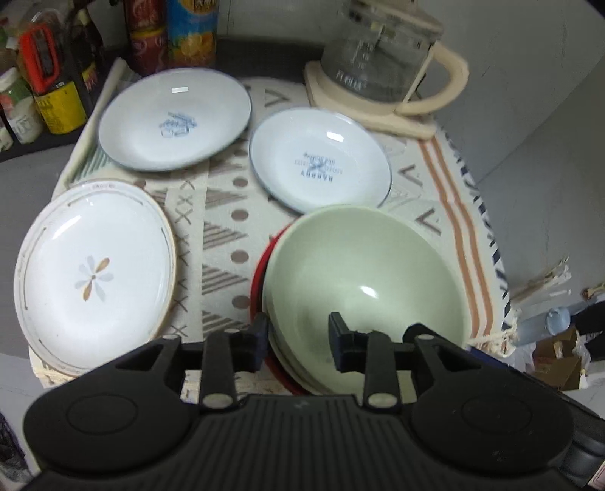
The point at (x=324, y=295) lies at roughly 0.202 metres from the camera.
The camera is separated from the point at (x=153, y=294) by 0.238 metres.
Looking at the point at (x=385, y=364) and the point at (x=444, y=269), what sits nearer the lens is the point at (x=385, y=364).
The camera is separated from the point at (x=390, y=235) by 0.204 metres.
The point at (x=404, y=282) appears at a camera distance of 0.207 metres.
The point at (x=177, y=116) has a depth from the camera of 0.337 metres.
